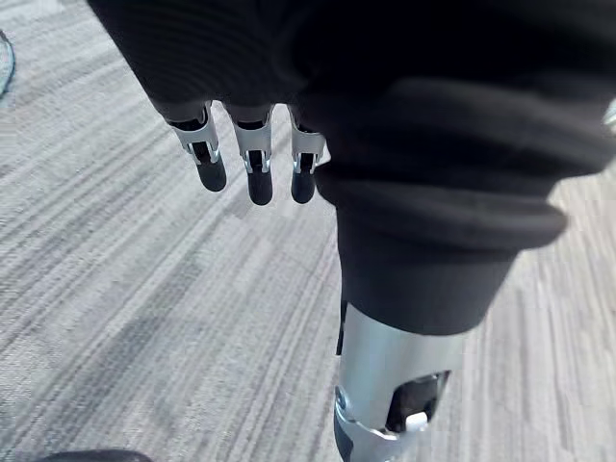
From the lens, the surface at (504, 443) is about 56.9 centimetres away.
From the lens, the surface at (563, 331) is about 85.1 centimetres away.
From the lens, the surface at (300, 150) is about 13.5 centimetres away.
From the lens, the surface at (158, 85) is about 7.5 centimetres away.
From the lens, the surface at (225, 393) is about 37.5 centimetres away.
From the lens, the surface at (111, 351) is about 34.1 centimetres away.
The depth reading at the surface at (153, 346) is 36.2 centimetres.
